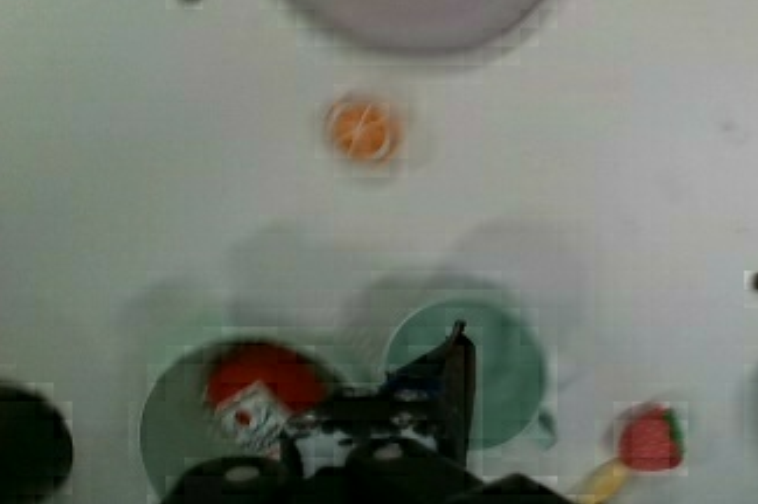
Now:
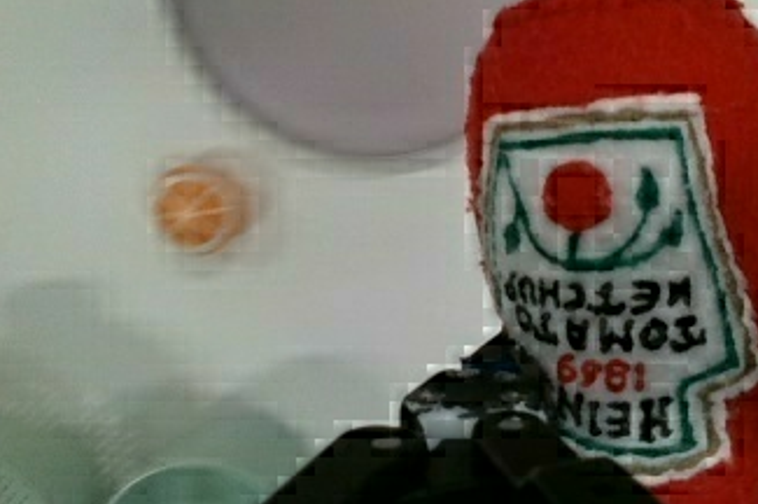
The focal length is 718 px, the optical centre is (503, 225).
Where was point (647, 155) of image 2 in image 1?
out of view
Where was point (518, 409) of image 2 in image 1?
on the gripper
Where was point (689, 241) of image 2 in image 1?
out of view
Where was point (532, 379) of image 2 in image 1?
on the gripper
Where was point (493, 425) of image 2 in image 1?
on the gripper
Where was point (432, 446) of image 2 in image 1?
on the gripper
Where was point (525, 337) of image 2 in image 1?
moved
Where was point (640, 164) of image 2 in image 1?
out of view
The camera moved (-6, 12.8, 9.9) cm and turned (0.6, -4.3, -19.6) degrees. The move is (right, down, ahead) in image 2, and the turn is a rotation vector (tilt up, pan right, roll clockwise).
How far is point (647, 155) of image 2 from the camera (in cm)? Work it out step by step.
Match in image 1: out of view, so can't triangulate
Depth by eye ≈ 12.5 cm
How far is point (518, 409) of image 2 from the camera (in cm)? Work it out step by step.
Match in image 1: it moves with the camera, so can't triangulate
Depth by eye ≈ 11.5 cm
